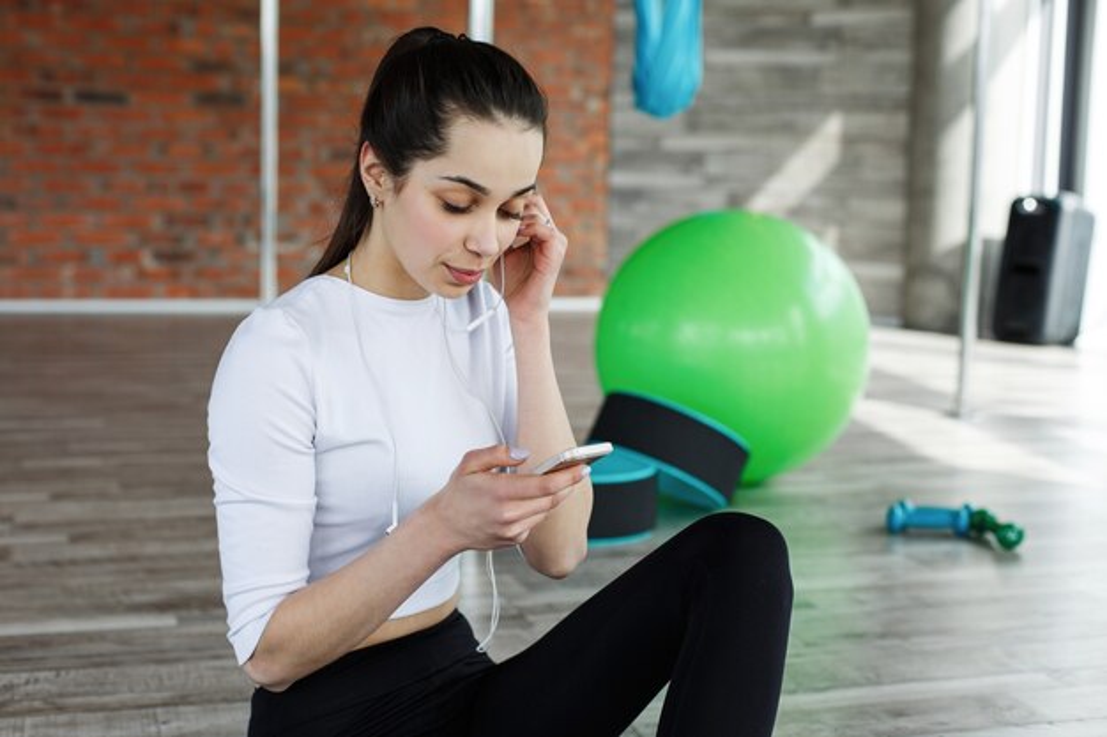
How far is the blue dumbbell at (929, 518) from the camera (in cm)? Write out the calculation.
Edges: (885, 516), (970, 520)
True size ≈ 20.1 cm
Size in pixels = √((970 − 885)² + (520 − 516)²) = 85 px
Focal length ≈ 1370 px
Depth = focal length × true size / size in pixels = 1370 × 20.1 / 85 = 324.0 cm
